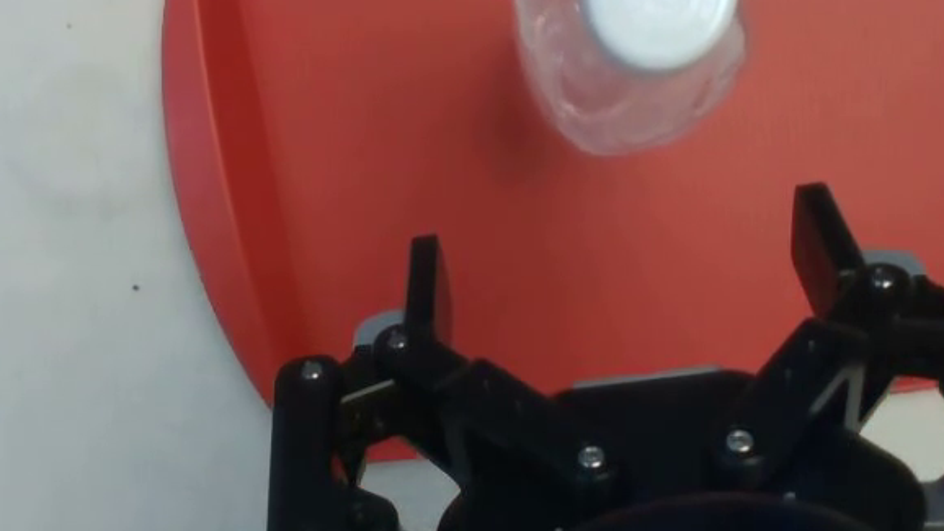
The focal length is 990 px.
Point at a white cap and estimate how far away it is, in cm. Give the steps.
Location: (655, 15)
Endpoints: (585, 17), (732, 17)
Size in pixels = 732 − 585 = 147 px
True size ≈ 3.0 cm
Depth = focal length × true size ÷ size in pixels = 990 × 3.0 ÷ 147 = 20.2 cm
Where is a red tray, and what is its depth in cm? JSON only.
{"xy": [351, 116], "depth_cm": 43.8}
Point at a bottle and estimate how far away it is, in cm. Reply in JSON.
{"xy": [631, 44], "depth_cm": 20.9}
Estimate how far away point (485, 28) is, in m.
0.43
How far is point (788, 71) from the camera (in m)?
0.43
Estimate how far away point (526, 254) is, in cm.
45.0
